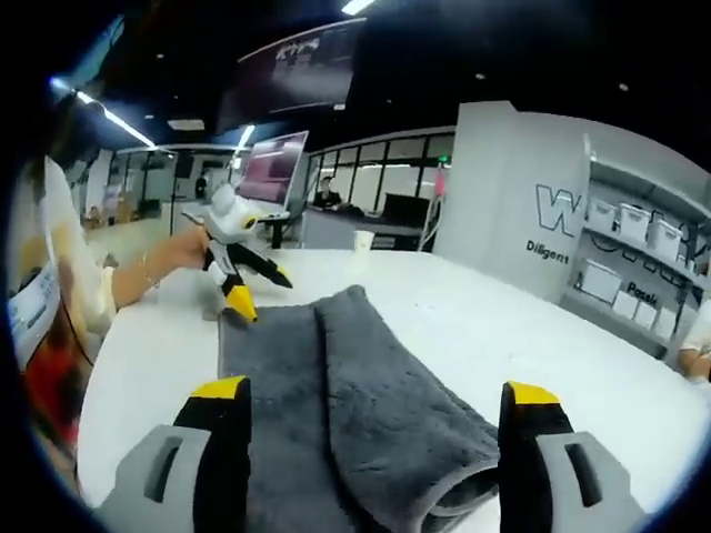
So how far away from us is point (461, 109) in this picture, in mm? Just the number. 2241
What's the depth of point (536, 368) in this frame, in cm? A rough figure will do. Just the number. 31
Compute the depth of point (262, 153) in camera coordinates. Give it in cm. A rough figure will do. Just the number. 67
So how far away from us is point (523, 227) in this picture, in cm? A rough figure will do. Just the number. 206
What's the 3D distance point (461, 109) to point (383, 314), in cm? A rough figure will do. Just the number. 306
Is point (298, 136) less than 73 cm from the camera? Yes
